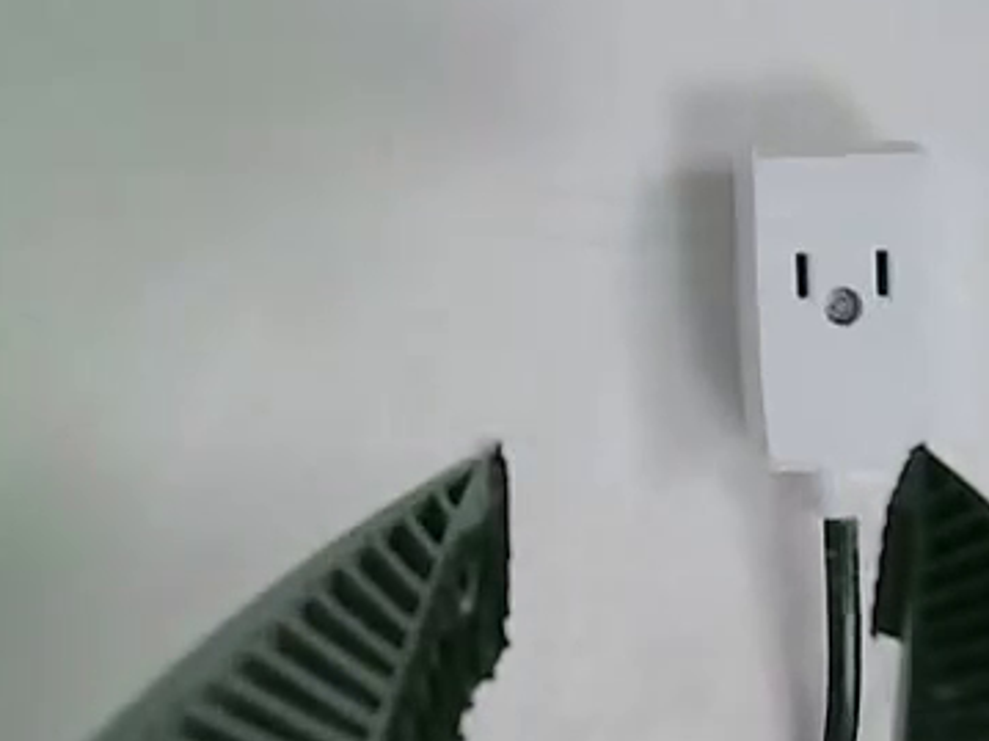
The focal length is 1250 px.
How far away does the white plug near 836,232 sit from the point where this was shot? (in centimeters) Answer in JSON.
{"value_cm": 17.9}

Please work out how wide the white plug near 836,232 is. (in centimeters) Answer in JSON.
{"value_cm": 2.7}

